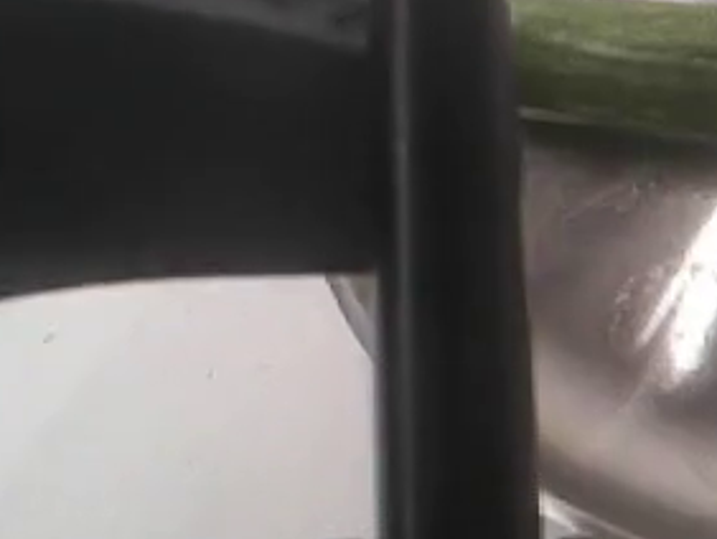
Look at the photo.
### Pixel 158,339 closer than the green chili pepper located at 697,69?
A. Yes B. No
B

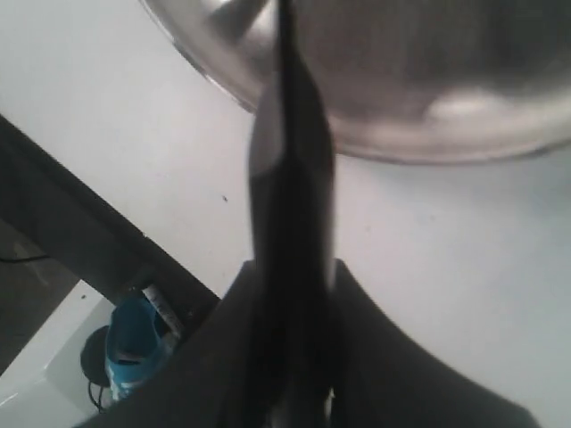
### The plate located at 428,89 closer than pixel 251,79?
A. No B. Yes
B

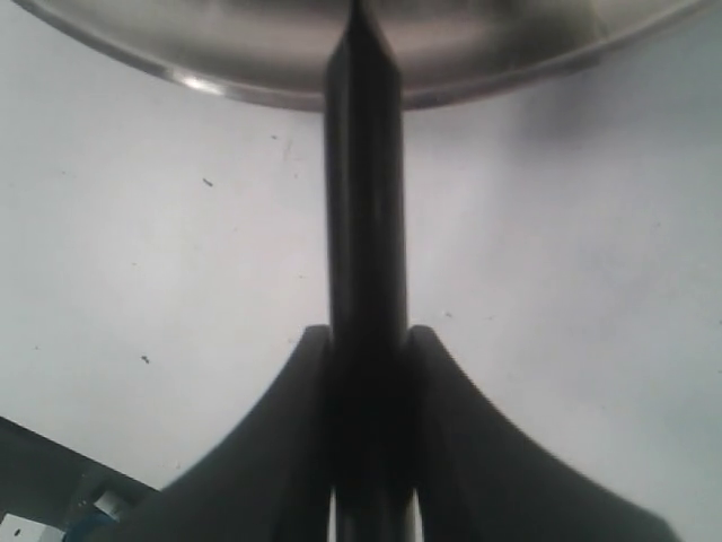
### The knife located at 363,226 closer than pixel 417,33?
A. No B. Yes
B

